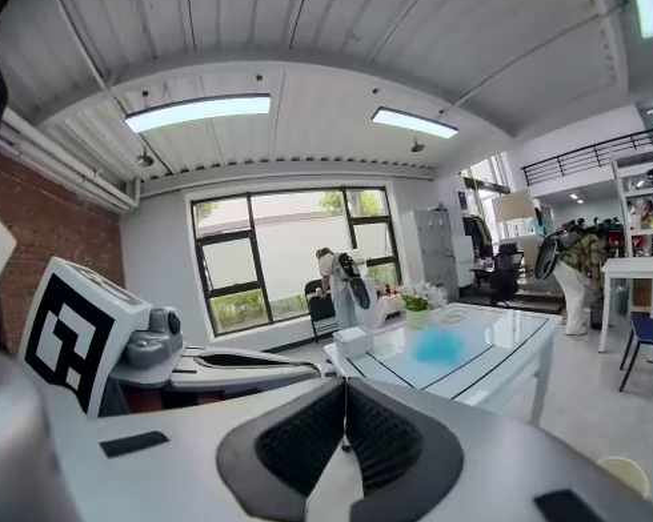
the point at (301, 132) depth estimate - 97 in
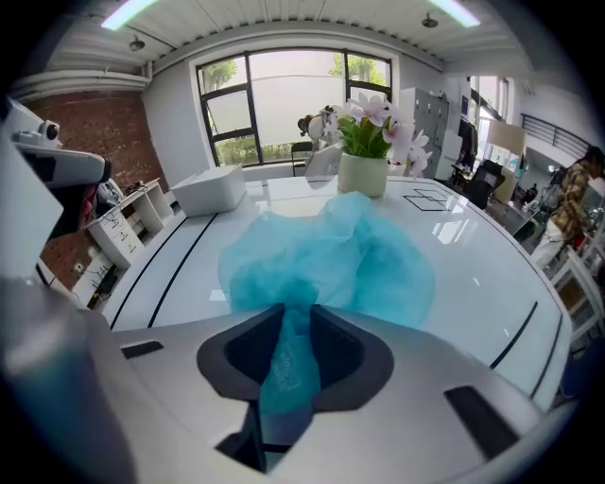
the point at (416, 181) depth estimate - 15 in
